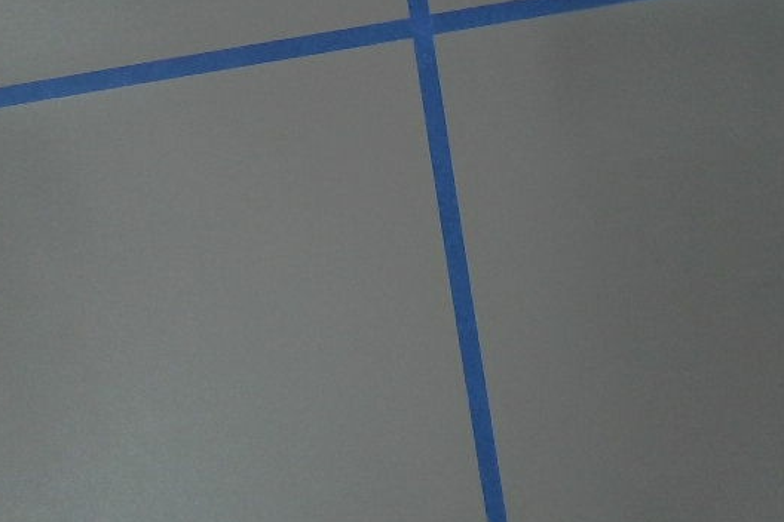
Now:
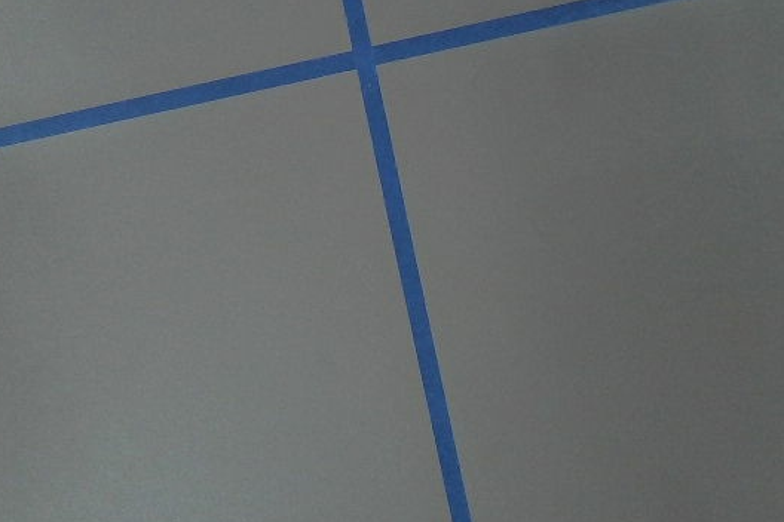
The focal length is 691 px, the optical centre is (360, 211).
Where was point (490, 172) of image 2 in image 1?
[547, 154]
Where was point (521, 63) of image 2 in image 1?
[586, 40]
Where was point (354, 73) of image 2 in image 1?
[409, 42]
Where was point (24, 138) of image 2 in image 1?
[57, 93]
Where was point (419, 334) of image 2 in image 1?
[463, 320]
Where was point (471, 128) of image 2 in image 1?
[529, 106]
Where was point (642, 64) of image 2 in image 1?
[712, 48]
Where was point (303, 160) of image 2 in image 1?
[351, 132]
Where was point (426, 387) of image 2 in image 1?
[468, 376]
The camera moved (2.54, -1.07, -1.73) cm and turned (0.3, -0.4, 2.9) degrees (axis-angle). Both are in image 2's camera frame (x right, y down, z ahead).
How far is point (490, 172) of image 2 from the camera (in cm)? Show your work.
Match in image 1: (547, 154)
Lens distortion: small
Without the rotation = (547, 154) rotated by (-0.3, 0.4, -2.9) degrees = (549, 148)
Shift in x = 549 - 490 = 59 px
Pixels from centre = 549 - 360 = 189 px
Depth = (focal length * move right - pixels from centre * move ahead) / shift = (691 * 2.54 - 189 * (-1.73)) / 59 = (1755.14 - (-326.97)) / 59 = 2082.11 / 59 = 35.3 cm
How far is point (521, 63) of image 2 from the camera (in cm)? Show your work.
Match in image 1: (586, 40)
Lens distortion: small
Without the rotation = (586, 40) rotated by (-0.3, 0.4, -2.9) degrees = (582, 32)
Shift in x = 582 - 521 = 61 px
Pixels from centre = 582 - 360 = 222 px
Depth = (focal length * move right - pixels from centre * move ahead) / shift = (691 * 2.54 - 222 * (-1.73)) / 61 = (1755.14 - (-384.06)) / 61 = 2139.2 / 61 = 35.1 cm
